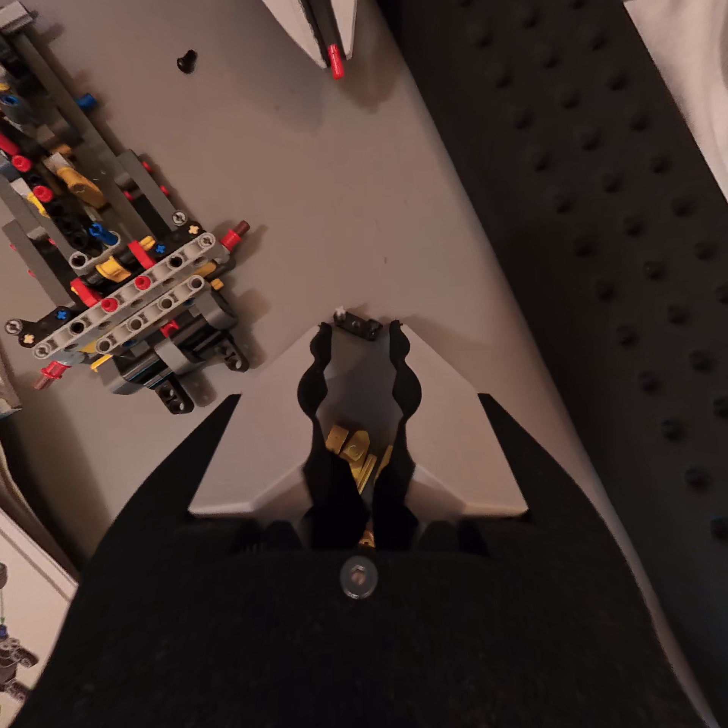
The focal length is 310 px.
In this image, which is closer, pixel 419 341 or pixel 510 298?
pixel 419 341

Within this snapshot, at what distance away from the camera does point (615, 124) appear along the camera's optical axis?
0.137 m

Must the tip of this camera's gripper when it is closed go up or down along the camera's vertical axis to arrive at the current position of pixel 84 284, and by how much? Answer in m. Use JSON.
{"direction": "up", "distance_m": 0.019}

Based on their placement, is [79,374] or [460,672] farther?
[79,374]

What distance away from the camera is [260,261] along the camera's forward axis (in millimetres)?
156

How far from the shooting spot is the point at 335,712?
37 millimetres

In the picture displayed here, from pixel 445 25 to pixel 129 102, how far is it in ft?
0.542

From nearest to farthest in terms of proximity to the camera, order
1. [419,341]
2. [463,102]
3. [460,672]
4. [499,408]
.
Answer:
[460,672] → [499,408] → [419,341] → [463,102]

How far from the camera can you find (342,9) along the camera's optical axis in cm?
11.6

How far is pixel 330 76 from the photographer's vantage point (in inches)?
6.38

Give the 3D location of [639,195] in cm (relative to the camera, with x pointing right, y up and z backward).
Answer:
(12.2, 7.4, -13.5)

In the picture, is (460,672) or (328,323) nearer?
(460,672)

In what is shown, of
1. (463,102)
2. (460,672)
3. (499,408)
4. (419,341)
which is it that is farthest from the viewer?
(463,102)

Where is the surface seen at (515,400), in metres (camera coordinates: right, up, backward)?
(0.074, -0.018, -0.150)

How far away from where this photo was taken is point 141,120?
162 millimetres

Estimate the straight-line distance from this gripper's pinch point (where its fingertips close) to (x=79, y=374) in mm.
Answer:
144

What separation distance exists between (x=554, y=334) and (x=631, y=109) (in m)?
0.107

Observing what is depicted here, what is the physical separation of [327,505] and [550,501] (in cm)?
10.4

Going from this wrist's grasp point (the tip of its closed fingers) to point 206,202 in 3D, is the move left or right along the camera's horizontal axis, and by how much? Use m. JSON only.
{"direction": "left", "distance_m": 0.082}

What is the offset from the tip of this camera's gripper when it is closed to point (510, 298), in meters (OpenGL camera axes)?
(0.074, 0.018, -0.001)

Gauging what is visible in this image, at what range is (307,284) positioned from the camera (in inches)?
6.12

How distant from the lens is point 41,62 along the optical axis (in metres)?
0.156

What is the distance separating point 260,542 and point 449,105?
0.192 metres

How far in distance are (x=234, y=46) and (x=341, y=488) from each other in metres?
0.238

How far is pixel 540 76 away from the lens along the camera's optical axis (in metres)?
0.139

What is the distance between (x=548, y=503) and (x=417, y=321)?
103mm

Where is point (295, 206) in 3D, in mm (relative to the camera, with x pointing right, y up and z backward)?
(-35, 81, -158)
